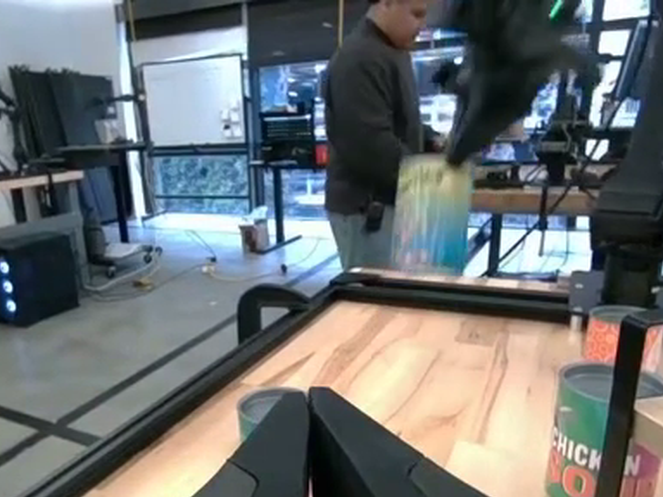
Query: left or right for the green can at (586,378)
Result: right
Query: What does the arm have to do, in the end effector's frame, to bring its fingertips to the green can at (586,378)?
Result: right 20.9 centimeters; down 10.9 centimeters; forward 23.5 centimeters
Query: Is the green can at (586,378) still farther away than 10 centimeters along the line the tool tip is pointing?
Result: yep
